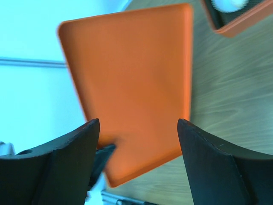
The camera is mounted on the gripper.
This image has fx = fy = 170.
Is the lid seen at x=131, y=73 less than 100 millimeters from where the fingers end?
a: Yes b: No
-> b
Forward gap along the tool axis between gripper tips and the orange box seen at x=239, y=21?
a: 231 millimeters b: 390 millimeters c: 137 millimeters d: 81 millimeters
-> a
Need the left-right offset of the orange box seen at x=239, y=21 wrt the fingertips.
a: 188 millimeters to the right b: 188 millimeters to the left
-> a
